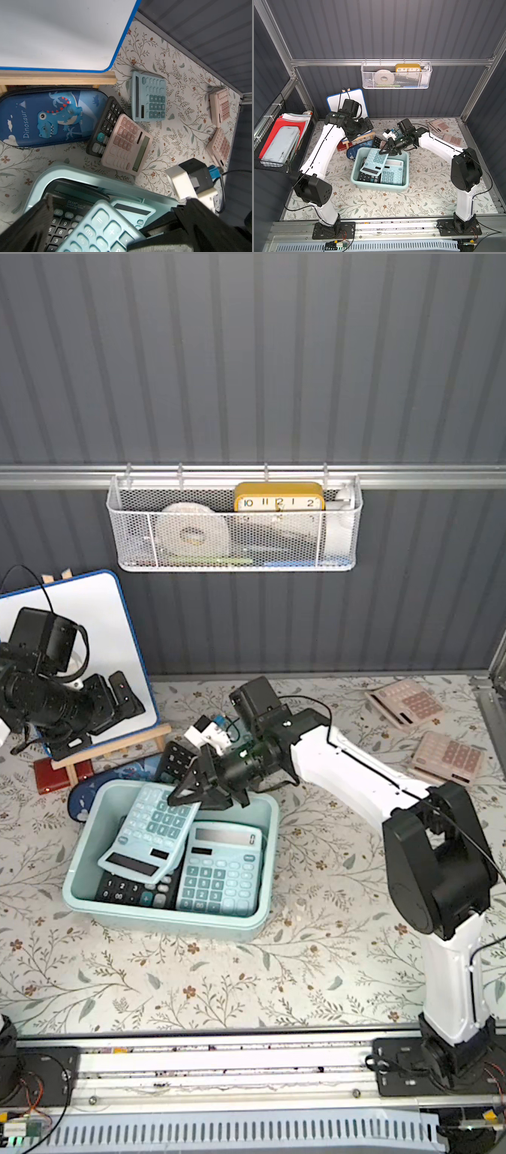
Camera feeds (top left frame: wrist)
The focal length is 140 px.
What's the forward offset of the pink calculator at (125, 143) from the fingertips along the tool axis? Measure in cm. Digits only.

22.8

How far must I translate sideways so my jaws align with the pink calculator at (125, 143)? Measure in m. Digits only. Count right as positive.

0.023

